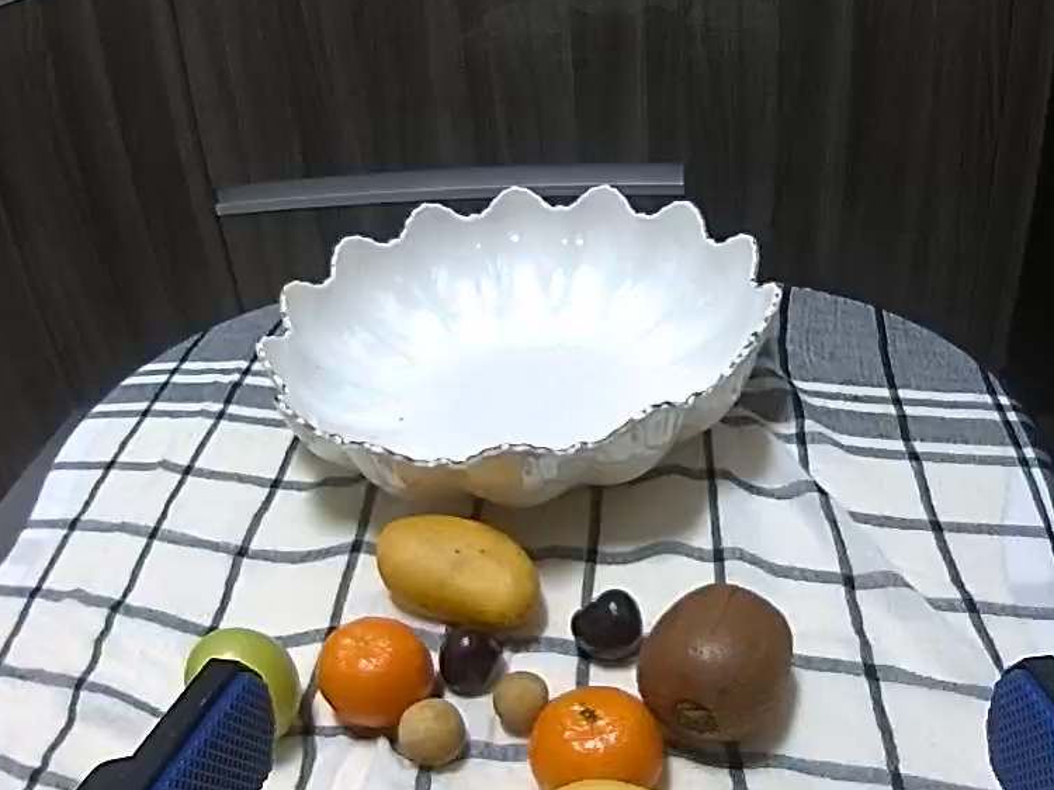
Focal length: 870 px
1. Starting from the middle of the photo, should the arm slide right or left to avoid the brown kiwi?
Left.
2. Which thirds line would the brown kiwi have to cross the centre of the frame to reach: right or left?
Left.
